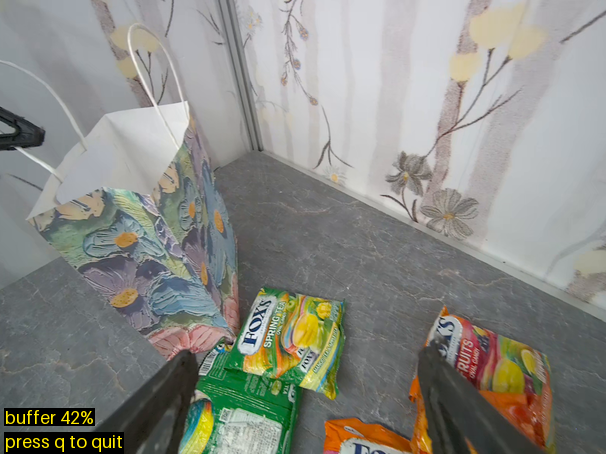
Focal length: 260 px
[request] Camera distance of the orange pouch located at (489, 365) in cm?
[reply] 31.6
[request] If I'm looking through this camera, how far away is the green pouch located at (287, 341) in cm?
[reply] 35.1
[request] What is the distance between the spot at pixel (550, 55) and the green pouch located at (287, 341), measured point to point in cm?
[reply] 47.5
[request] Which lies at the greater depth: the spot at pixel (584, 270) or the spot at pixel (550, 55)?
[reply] spot at pixel (584, 270)
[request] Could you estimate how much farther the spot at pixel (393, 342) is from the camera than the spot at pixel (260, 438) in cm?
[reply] 8.3
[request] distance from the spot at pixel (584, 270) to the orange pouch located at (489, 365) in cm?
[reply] 24.1
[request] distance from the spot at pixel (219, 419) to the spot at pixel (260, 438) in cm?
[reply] 5.2
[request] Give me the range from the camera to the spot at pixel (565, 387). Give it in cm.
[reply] 32.3
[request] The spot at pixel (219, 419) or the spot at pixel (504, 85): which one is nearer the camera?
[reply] spot at pixel (219, 419)
